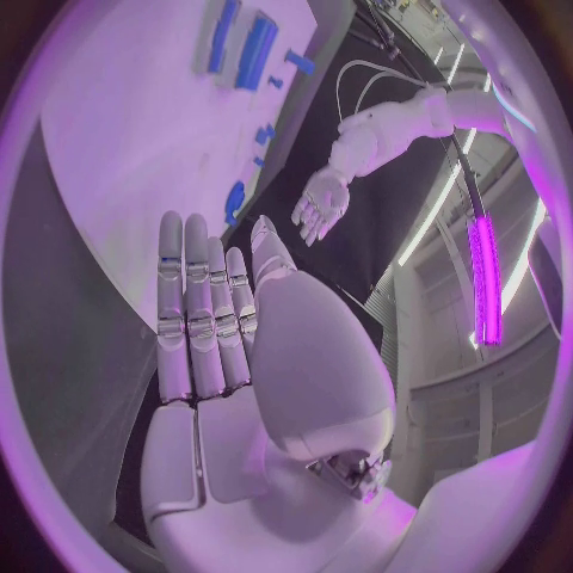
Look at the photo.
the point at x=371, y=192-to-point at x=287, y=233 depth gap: 22.3 cm
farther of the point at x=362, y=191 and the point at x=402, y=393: the point at x=402, y=393
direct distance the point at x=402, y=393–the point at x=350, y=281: 128.5 cm
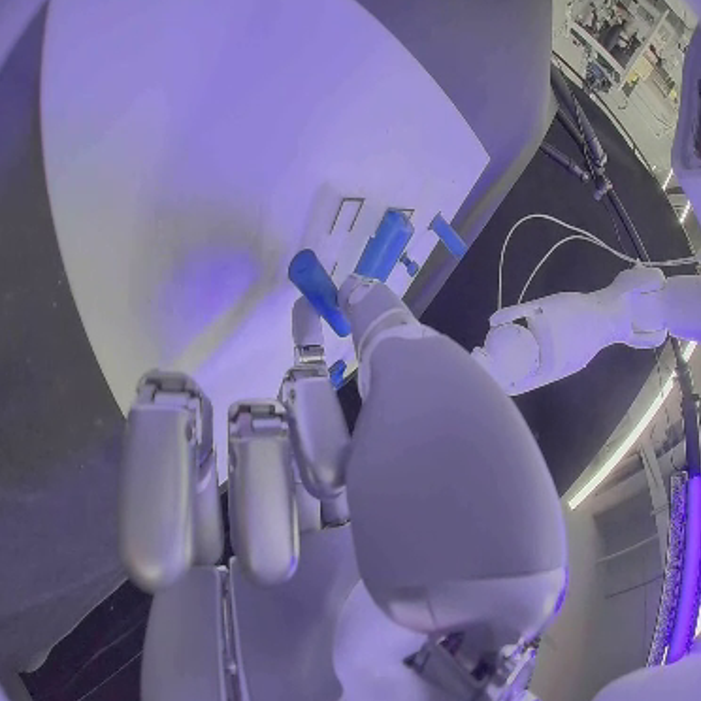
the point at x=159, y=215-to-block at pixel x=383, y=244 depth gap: 9.1 cm
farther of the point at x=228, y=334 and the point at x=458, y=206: the point at x=458, y=206
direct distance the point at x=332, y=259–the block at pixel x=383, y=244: 3.4 cm
